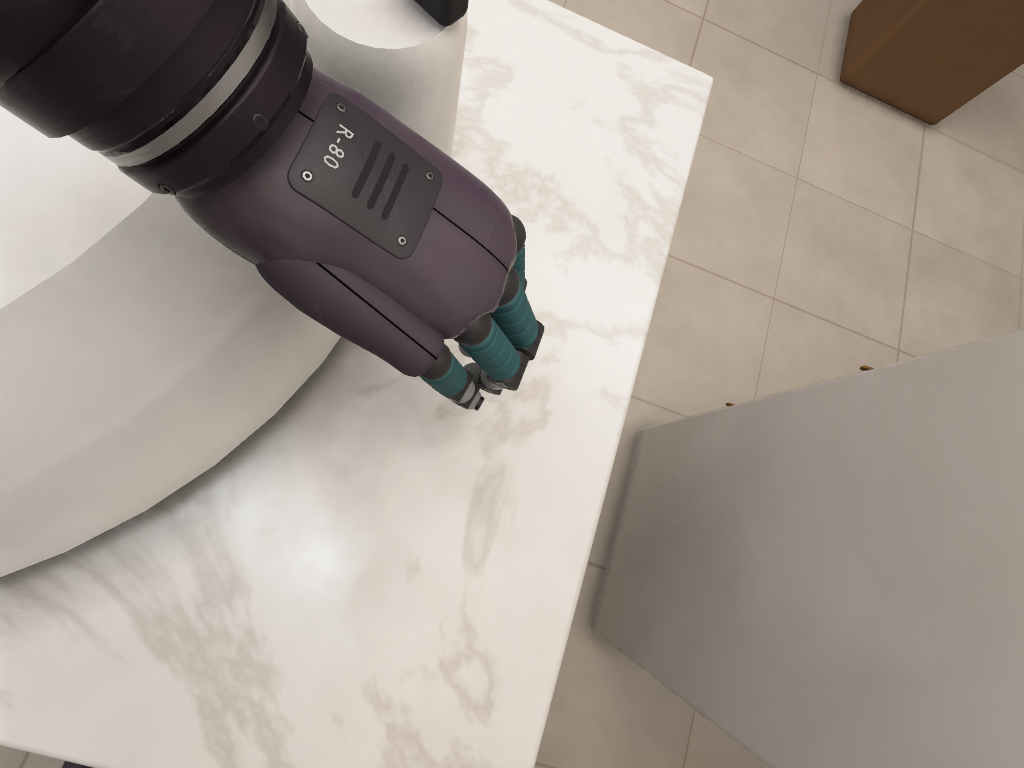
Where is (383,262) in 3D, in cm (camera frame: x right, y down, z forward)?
(-3.9, -3.7, 15.3)

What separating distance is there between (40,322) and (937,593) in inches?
25.15

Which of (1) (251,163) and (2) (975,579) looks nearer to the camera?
(1) (251,163)

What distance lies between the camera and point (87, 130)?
108 millimetres

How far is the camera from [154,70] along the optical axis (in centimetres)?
9.8

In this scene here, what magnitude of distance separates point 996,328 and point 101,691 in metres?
2.087

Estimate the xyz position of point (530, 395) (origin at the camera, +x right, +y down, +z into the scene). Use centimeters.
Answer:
(1.3, 0.8, 35.9)

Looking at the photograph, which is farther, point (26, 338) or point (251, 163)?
point (26, 338)

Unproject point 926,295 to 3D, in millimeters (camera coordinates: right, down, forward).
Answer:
(1209, -258, 1461)

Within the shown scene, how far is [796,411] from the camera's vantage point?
69.3 centimetres

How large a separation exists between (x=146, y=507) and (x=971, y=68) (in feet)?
6.925

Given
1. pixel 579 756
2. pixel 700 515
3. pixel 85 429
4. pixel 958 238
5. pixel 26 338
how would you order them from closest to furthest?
pixel 26 338, pixel 85 429, pixel 700 515, pixel 579 756, pixel 958 238

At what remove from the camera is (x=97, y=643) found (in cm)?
28.0

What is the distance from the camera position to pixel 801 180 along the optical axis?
4.777 ft

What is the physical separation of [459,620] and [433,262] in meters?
0.248

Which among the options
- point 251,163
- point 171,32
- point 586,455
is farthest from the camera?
point 586,455

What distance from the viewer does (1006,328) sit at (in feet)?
4.907

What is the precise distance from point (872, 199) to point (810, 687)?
4.954ft

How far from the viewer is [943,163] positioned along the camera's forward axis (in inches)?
62.40

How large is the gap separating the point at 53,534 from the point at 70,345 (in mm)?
119

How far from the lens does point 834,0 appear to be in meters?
1.639

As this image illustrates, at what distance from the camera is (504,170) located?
1.287ft

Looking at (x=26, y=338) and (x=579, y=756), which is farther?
(x=579, y=756)
